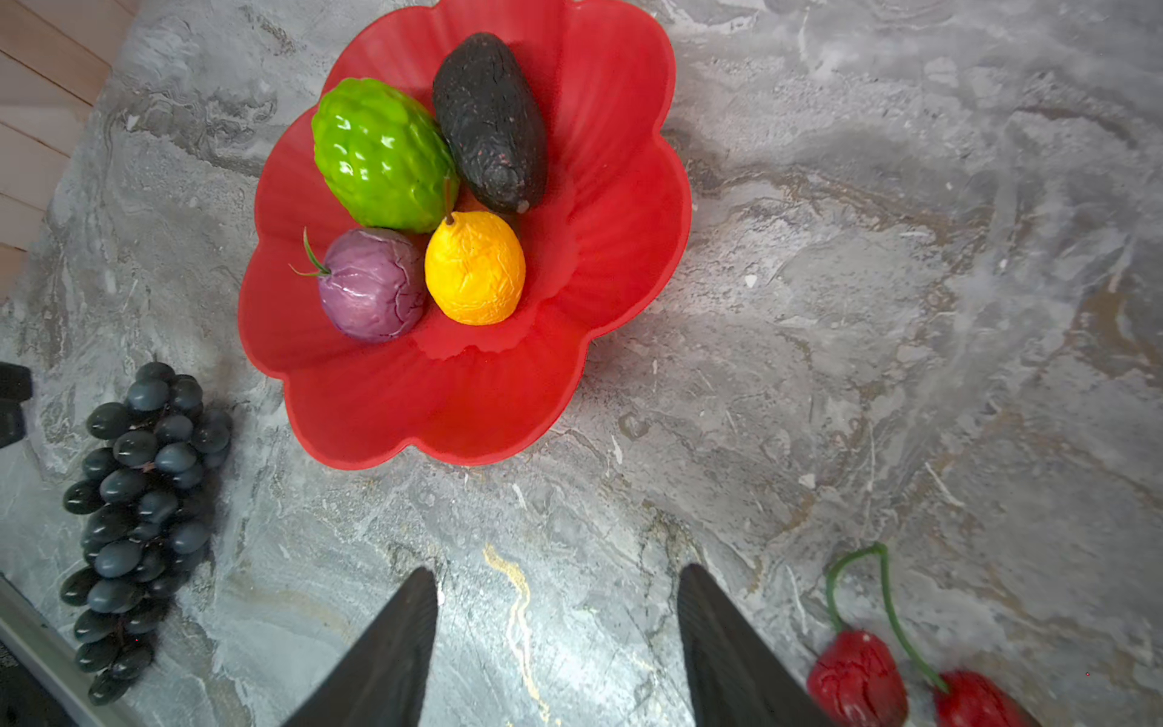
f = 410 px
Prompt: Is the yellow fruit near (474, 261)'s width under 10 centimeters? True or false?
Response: True

